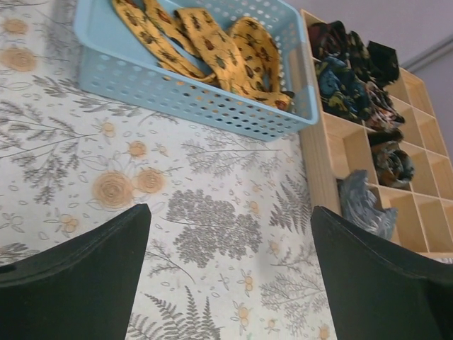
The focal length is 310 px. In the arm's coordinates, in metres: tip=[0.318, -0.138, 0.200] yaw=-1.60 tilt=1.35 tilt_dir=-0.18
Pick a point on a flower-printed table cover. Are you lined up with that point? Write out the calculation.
Flower-printed table cover: at (56, 155)
Where the gripper would land, going straight down: (125, 261)
Offset right in the picture ~ -0.081 m
Offset up in the picture ~ 0.093 m
Picture right, in the arm's axes = (cos(yaw), sin(yaw)) = (cos(-1.60), sin(-1.60)) = (-0.029, -1.000)
Picture up, in the arm's axes = (-sin(yaw), cos(yaw)) = (1.000, -0.029)
Move = offset right * picture right + offset up * picture up = -0.081 * (-0.029, -1.000) + 0.093 * (1.000, -0.029) = (0.095, 0.078) m
New position = tip + move = (0.318, -0.138) + (0.095, 0.078) = (0.413, -0.060) m
Length of the move = sqrt(0.095**2 + 0.078**2) = 0.123 m
Lined up (within 0.02 m)? 0.123 >= 0.02, so no
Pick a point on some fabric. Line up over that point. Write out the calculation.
Fabric: at (238, 52)
Where the gripper would land, going straight down: (125, 261)
Offset right in the picture ~ 0.100 m
Offset up in the picture ~ 0.290 m
Picture right, in the arm's axes = (cos(yaw), sin(yaw)) = (cos(-1.60), sin(-1.60)) = (-0.029, -1.000)
Picture up, in the arm's axes = (-sin(yaw), cos(yaw)) = (1.000, -0.029)
Move = offset right * picture right + offset up * picture up = 0.100 * (-0.029, -1.000) + 0.290 * (1.000, -0.029) = (0.287, -0.108) m
New position = tip + move = (0.318, -0.138) + (0.287, -0.108) = (0.605, -0.246) m
Length of the move = sqrt(0.287**2 + (-0.108)**2) = 0.307 m
Lined up to begin with (within 0.02 m)? 0.307 >= 0.02, so no
